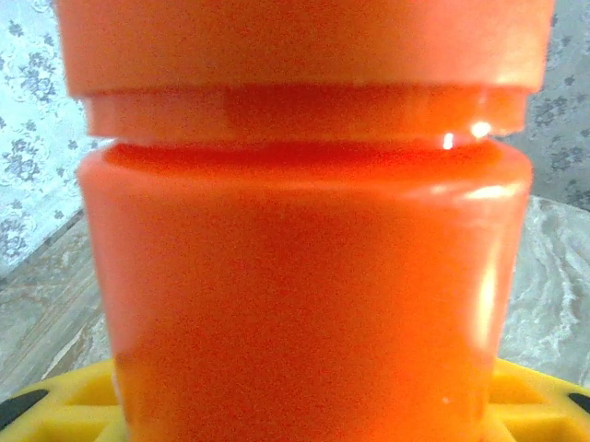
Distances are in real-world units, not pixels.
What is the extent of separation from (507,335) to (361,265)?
41.9 centimetres

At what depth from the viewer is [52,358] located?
0.339 m

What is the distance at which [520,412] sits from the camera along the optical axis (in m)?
0.058

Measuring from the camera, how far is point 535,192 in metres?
0.609

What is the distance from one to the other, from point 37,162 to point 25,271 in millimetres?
122

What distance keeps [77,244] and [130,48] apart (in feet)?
1.508

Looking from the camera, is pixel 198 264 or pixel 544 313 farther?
pixel 544 313

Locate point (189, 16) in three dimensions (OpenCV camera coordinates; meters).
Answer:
(-0.012, -0.023, 0.040)

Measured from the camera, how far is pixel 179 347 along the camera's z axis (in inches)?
1.98

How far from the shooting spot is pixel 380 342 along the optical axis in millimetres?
48

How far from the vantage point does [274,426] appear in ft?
0.169

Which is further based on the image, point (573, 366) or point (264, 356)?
point (573, 366)

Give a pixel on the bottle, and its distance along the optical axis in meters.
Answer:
(304, 277), 0.045 meters

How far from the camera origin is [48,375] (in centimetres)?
33.0

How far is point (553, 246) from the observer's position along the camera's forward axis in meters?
0.474

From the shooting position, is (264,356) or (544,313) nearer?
(264,356)

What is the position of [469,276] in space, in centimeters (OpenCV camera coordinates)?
(2.3, 0.8, 4.9)
